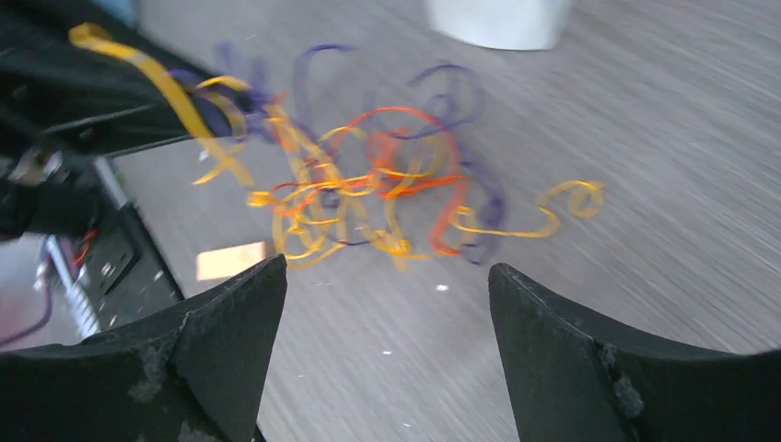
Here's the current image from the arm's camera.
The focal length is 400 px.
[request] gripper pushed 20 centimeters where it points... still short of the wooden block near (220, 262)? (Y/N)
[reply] N
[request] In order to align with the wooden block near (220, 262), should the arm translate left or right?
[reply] Left
